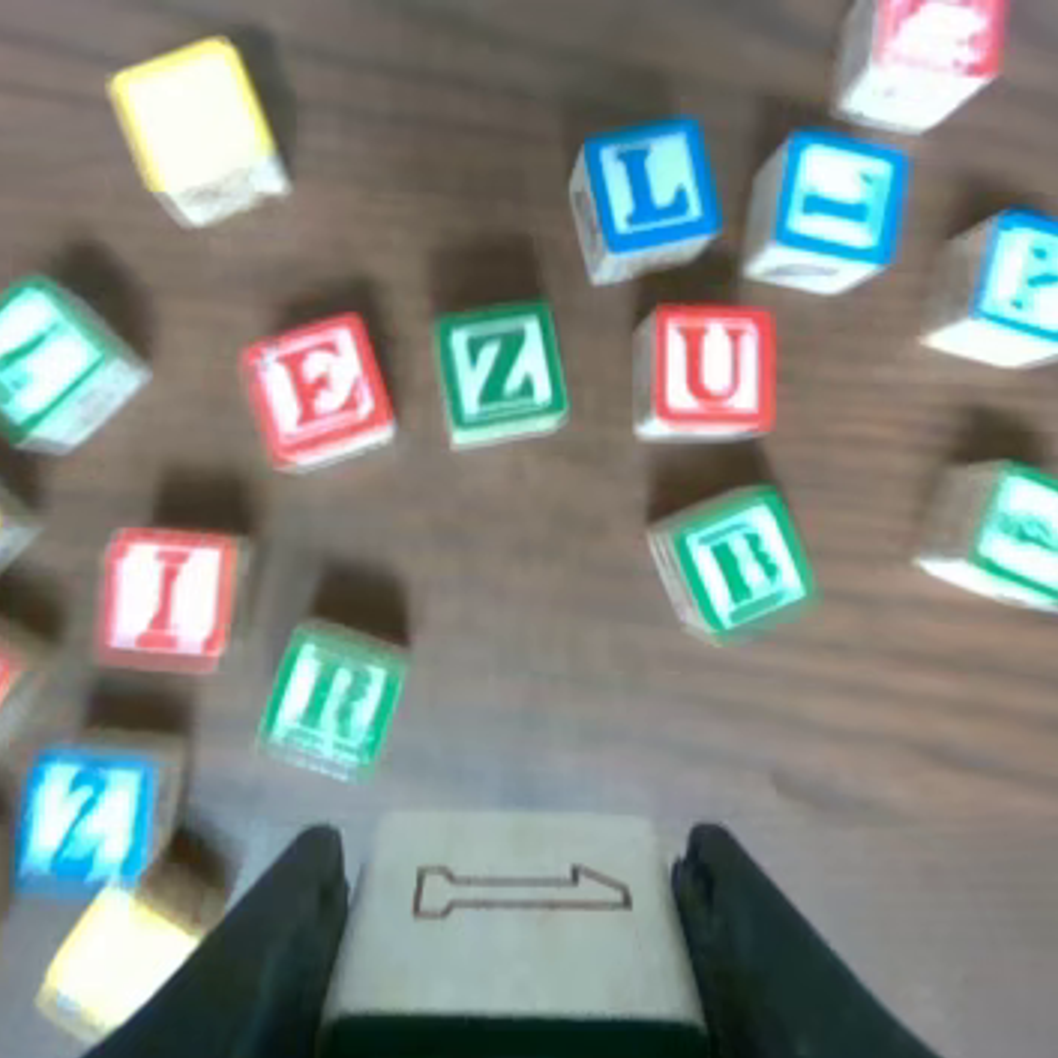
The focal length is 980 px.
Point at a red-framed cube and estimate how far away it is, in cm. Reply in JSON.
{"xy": [319, 394], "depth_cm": 24.2}
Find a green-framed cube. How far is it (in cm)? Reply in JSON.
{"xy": [46, 370], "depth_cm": 23.8}
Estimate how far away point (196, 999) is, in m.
0.06
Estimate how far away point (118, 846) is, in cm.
23.9
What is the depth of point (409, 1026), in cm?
7.1
